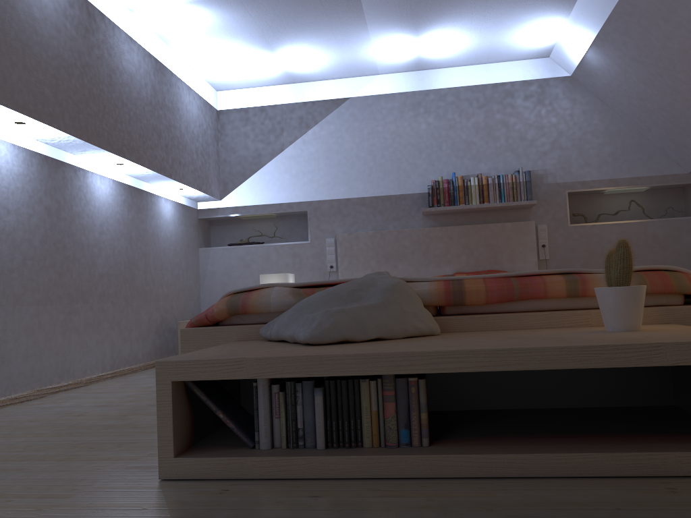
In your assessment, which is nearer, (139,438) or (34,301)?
(139,438)

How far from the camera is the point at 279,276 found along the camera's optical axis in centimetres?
474

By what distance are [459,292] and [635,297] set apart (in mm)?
608

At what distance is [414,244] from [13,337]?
10.1ft

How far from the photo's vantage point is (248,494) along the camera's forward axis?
1394mm

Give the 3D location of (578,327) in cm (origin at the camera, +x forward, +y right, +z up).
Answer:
(202, 79, -23)

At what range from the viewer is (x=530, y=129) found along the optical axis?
16.6 feet

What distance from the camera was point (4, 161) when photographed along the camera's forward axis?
298 cm

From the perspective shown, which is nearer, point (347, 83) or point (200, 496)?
point (200, 496)

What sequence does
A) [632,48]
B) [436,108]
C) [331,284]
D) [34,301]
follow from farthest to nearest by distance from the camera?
[436,108] → [632,48] → [34,301] → [331,284]

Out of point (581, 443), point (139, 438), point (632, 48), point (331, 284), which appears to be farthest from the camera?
point (632, 48)

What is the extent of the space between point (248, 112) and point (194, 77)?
2.08ft

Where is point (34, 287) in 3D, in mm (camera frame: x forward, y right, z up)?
(3149, -1635, -151)

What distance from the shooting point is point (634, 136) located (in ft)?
16.1

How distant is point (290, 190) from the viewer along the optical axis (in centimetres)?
532

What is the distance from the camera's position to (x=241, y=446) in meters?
1.63

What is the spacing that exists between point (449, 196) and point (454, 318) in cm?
297

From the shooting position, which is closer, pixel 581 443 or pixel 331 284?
pixel 581 443

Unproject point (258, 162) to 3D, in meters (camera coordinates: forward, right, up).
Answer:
(5.38, -0.79, 0.87)

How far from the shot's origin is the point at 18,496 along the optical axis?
146cm

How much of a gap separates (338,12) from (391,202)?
1.69m

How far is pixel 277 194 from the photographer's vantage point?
5.34 metres

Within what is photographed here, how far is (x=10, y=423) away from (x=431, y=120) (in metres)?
3.93
